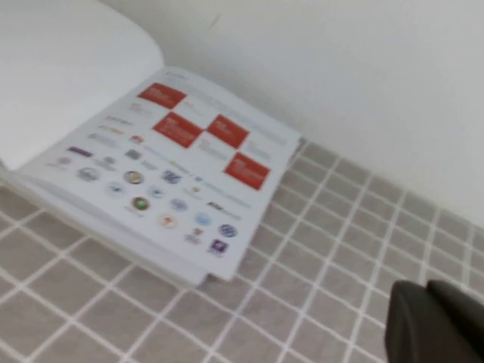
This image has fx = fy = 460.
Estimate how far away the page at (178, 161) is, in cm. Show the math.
Physical span ≈ 20.3 cm
Endpoints: (95, 116), (265, 208)
Apparent span = √((265 - 95)² + (208 - 116)²) = 193 px
Depth = focal length × physical span / apparent span = 460 × 20.3 / 193 = 48.4 cm
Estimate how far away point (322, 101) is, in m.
0.613
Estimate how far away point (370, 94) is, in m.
0.585
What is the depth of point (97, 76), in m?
0.522
